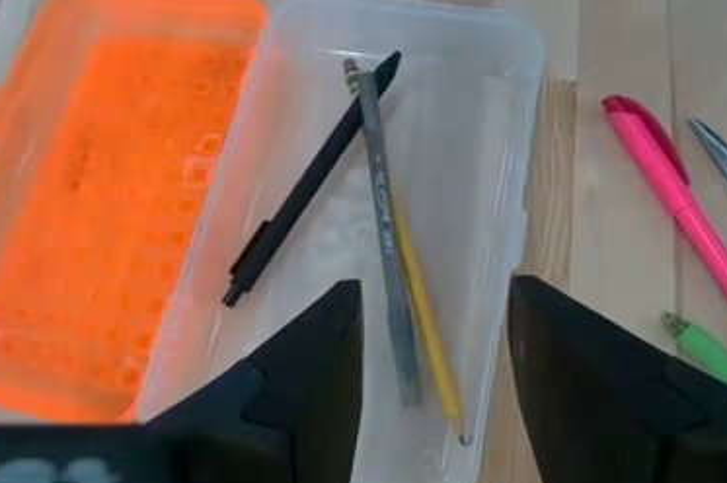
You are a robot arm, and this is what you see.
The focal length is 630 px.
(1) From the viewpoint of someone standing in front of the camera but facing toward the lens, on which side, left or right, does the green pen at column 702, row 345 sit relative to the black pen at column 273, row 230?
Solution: left
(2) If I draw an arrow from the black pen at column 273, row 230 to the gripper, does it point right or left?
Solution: right
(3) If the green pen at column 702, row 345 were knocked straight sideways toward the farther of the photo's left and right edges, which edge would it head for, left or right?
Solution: left
